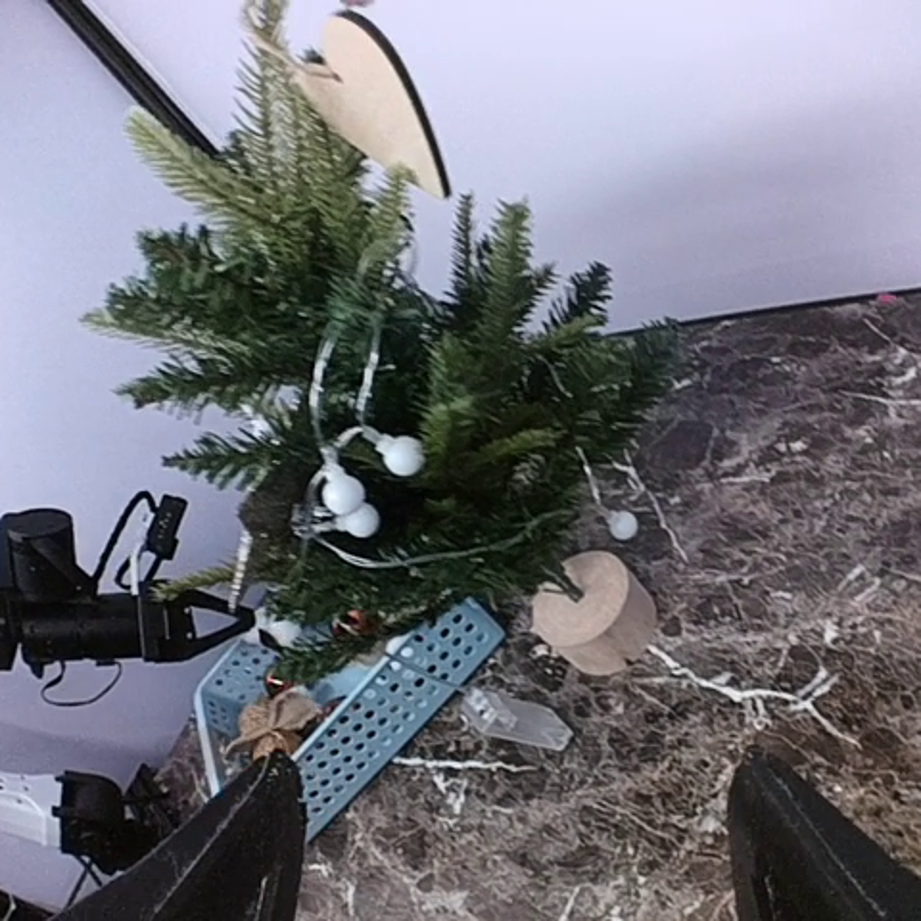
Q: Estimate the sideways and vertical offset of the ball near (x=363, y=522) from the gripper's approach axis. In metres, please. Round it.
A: left: 0.06m / down: 0.05m
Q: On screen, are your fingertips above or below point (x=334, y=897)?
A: above
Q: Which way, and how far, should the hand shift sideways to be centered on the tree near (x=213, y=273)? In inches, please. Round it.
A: left: 5in
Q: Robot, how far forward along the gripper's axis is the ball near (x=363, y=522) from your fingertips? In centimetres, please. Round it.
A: 16cm
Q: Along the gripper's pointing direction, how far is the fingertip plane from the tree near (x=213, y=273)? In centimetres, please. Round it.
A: 18cm
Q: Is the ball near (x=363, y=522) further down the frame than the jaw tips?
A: no
